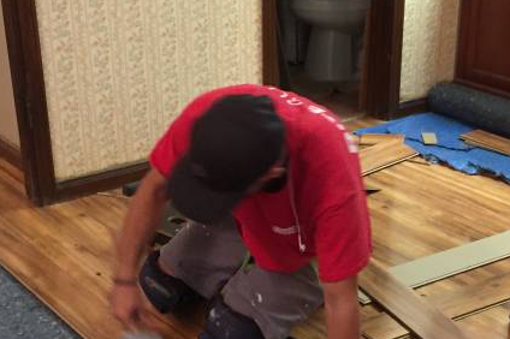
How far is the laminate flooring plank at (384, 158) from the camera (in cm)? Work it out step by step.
Endpoints: (362, 173), (415, 152)
Physical span ≈ 23.5 cm
Span in the image = √((415 − 362)² + (173 − 152)²) = 57 px
Focal length ≈ 910 px
Depth = focal length × physical span ÷ span in the image = 910 × 23.5 ÷ 57 = 375.2 cm
